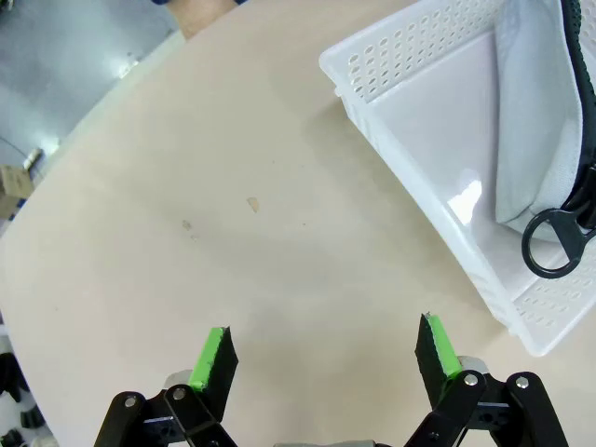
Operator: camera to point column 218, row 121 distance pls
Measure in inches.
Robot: Point column 218, row 121 sits about 11.0 inches away.
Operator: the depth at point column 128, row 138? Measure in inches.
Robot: 11.6 inches, roughly.
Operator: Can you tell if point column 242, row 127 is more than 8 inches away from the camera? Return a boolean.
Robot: true
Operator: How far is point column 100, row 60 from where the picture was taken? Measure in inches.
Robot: Close to 56.5 inches.
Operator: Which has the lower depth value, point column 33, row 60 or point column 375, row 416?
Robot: Going with point column 375, row 416.
